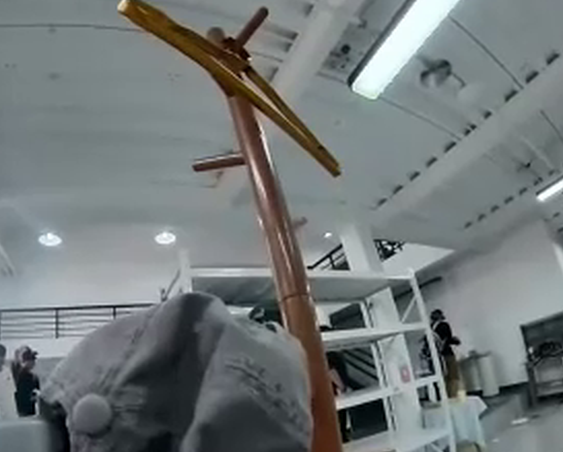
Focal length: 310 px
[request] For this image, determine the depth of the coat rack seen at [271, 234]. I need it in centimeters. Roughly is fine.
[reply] Approx. 32 cm
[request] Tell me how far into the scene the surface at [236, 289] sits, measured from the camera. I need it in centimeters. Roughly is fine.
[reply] Approx. 193 cm
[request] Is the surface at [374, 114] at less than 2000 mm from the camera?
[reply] No
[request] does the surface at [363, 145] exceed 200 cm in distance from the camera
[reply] Yes
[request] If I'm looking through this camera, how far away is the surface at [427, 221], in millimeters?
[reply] Approx. 4201 mm
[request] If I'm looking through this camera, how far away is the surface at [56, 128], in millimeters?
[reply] Approx. 1749 mm
